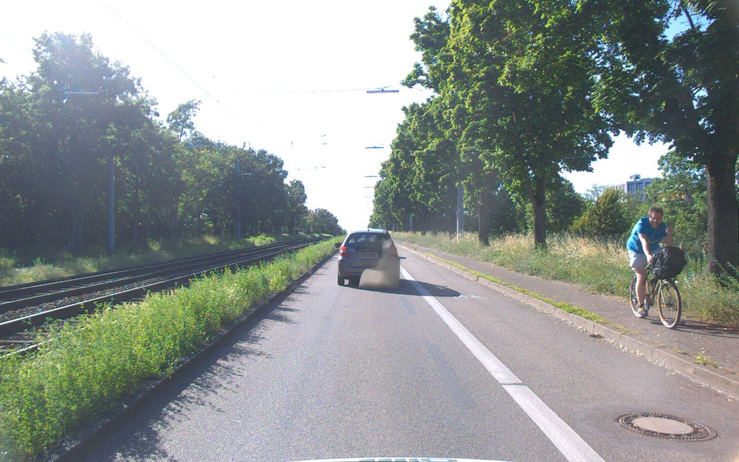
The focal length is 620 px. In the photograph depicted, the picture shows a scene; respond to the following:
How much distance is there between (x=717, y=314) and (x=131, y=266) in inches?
880

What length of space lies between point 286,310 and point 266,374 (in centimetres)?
505

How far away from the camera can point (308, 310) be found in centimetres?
1160

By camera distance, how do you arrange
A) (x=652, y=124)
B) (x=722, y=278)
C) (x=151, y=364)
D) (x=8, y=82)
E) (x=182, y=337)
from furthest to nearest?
(x=8, y=82) → (x=652, y=124) → (x=722, y=278) → (x=182, y=337) → (x=151, y=364)

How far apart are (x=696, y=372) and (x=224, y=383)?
5142 mm

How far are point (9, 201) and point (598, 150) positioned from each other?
38.9 meters

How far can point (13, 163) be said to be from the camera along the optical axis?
37.8m

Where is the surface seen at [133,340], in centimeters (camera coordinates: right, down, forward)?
(-224, 100, 574)

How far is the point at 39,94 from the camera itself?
120ft

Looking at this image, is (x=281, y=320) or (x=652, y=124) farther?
(x=652, y=124)

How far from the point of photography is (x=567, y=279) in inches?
652

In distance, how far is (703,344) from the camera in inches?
310

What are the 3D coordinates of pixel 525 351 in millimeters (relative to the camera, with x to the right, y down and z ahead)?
(1948, 1530, 8047)

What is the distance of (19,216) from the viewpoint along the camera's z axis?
143ft

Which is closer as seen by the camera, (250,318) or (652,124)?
(250,318)

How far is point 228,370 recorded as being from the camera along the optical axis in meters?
6.78

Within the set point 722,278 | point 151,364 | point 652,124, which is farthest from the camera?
point 652,124

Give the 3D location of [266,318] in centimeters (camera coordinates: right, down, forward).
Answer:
(-189, 150, 1072)

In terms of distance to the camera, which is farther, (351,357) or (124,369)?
(351,357)

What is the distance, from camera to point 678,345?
307 inches

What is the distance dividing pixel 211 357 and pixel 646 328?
6096 mm

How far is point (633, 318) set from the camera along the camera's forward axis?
995 cm

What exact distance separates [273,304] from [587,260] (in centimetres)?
847
